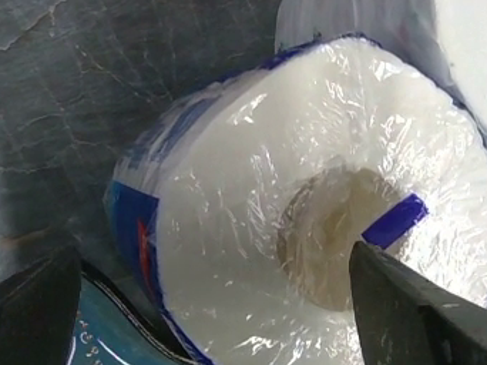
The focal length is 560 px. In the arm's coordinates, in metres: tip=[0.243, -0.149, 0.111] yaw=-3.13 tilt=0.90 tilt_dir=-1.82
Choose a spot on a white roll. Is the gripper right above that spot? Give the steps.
White roll: pixel (245, 198)
Going straight down, the gripper lands at: (213, 260)
Offset right in the image ≈ 0.005 m
Offset up in the image ≈ 0.017 m
Image right, in the arm's axes = (cos(yaw), sin(yaw)) = (cos(-3.13), sin(-3.13)) = (-1.000, -0.012)
Image up, in the arm's axes = (-sin(yaw), cos(yaw)) = (0.012, -1.000)
Move = offset right × image right + offset up × image up = 0.005 × (-1.000, -0.012) + 0.017 × (0.012, -1.000) = (-0.005, -0.017) m
New position = tip + move = (0.243, -0.149) + (-0.005, -0.017) = (0.238, -0.166) m
Distance to move = √((-0.005)² + (-0.017)²) = 0.018 m
Lined up (within 0.02 m)? 0.018 < 0.02, so yes
